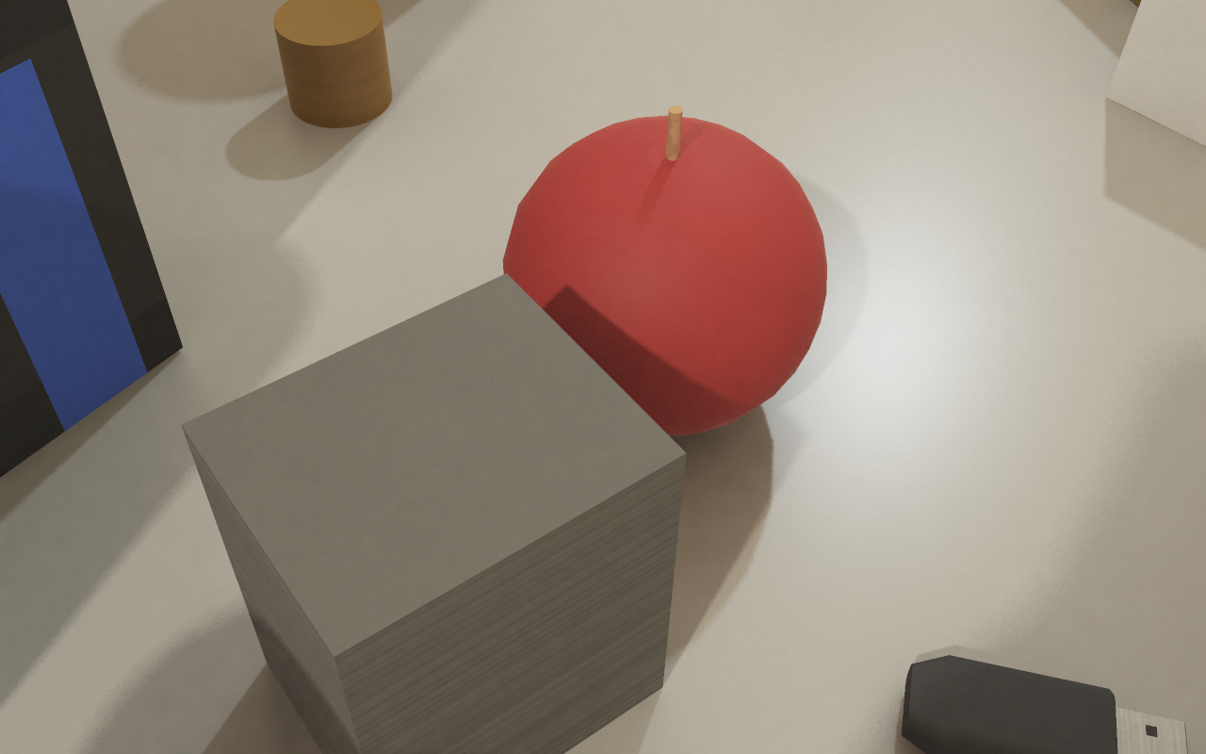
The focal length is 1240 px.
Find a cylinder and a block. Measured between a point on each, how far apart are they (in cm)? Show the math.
Cylinder: at (334, 60), depth ≈ 31.2 cm
Block: at (450, 533), depth ≈ 16.0 cm
Gap in the image plane ≈ 11.1 cm
Depth gap = 31.2 − 16.0 = 15.2 cm
Straight-line distance = √(gap in the image plane² + depth gap²) = √(11.1² + 15.2²) = 18.8 cm
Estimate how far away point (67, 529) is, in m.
0.24
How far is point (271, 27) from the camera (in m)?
0.36
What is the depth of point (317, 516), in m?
0.16
